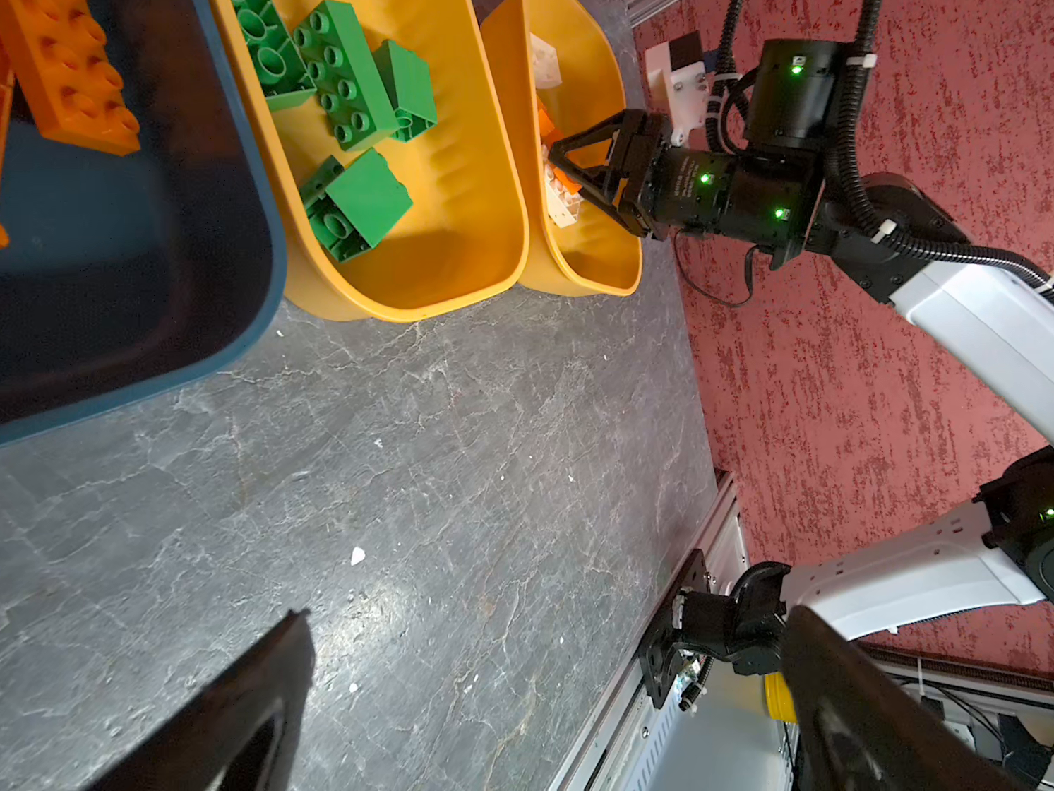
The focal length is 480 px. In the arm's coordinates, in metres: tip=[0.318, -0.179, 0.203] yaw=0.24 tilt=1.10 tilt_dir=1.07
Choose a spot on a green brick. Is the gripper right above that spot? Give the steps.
Green brick: at (404, 71)
Going straight down, the gripper lands at: (194, 560)
Gap right in the picture ≈ 0.055 m
Gap up in the picture ≈ 0.260 m
Picture right, in the arm's axes = (cos(yaw), sin(yaw)) = (cos(0.24), sin(0.24)) = (0.971, 0.238)
Picture up, in the arm's axes = (-sin(yaw), cos(yaw)) = (-0.238, 0.971)
Move = gap right × picture right + gap up × picture up = 0.055 × (0.971, 0.238) + 0.260 × (-0.238, 0.971) = (-0.008, 0.266) m
New position = tip + move = (0.318, -0.179) + (-0.008, 0.266) = (0.310, 0.087) m
Length of the move = √((-0.008)² + 0.266²) = 0.266 m
Lined up (within 0.02 m)? 0.266 ≥ 0.02, so no
